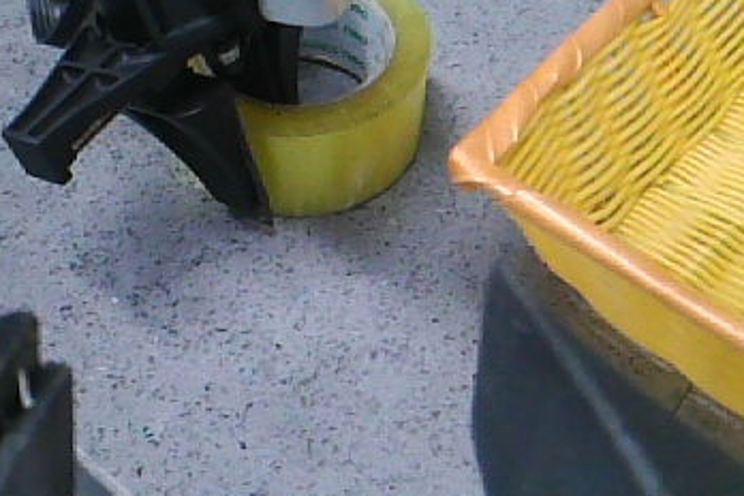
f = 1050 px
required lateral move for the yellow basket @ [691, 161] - Right
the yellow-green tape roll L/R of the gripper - Right
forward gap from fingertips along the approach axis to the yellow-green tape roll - 10.2 inches
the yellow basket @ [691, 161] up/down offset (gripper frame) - 4.1 inches down
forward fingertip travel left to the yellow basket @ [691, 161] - 11.4 inches
